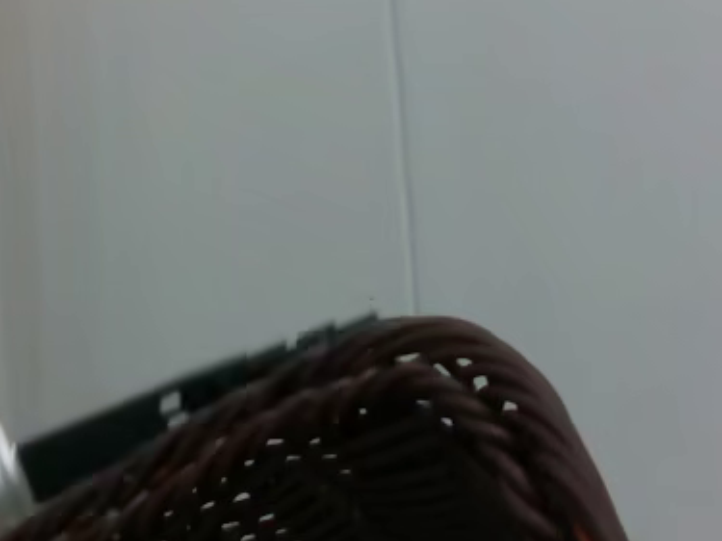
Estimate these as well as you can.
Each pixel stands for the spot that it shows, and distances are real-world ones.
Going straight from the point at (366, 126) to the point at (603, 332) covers 221mm.
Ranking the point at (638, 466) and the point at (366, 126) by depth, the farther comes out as the point at (366, 126).
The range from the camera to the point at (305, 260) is 731mm.
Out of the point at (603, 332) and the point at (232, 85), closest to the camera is the point at (603, 332).
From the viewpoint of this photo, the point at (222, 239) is 815mm away.
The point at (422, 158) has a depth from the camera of 643mm.
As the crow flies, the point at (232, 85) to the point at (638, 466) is 430mm.
